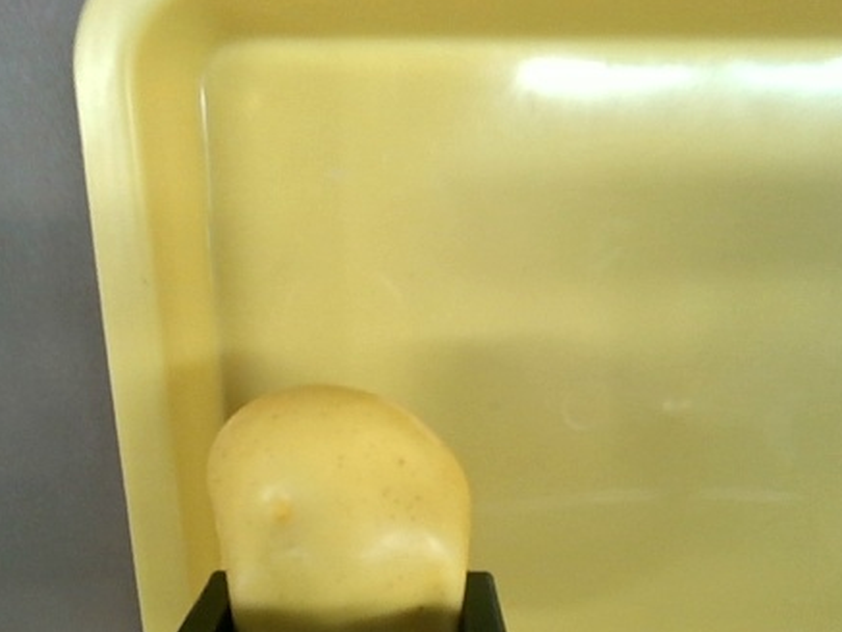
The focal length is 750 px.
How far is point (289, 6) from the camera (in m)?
0.20
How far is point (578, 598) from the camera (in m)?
0.26
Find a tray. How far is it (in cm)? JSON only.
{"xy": [634, 195], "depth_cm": 22.2}
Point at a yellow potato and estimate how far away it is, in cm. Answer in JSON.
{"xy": [340, 498], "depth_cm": 13.0}
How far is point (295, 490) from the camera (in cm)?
13.1
